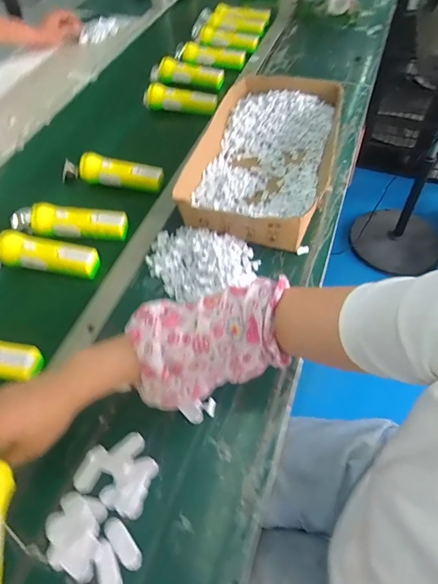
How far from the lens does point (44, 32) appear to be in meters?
1.148

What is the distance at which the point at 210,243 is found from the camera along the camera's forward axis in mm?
613

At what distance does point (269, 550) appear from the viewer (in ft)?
1.650

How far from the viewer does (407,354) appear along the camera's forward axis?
30.0 centimetres

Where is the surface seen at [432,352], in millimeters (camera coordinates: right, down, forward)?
(163, 46, 285)

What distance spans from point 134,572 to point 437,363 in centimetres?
37.1

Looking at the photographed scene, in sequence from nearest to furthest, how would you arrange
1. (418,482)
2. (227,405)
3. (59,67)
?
1. (418,482)
2. (227,405)
3. (59,67)

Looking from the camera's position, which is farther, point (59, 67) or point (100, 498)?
point (59, 67)

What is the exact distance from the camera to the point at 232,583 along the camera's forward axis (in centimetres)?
39.0

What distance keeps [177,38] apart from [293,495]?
137.3 centimetres

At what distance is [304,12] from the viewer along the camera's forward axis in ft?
3.974

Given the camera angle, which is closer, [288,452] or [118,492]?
[118,492]

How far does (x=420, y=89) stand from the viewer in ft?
4.950

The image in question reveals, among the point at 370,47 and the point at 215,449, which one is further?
the point at 370,47

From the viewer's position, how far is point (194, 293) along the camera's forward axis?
1.903 ft

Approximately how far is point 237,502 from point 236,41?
114.0cm

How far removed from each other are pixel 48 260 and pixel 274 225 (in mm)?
380

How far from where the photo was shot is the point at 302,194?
2.182 ft

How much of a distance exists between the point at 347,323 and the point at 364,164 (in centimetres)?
173.6

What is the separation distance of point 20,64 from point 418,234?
1.511 metres

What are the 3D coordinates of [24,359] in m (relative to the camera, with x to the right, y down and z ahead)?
(-0.272, 0.094, 0.520)

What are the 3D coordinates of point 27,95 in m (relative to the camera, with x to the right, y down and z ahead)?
(-0.600, -0.613, 1.167)

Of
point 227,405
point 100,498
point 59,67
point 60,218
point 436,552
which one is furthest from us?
point 59,67
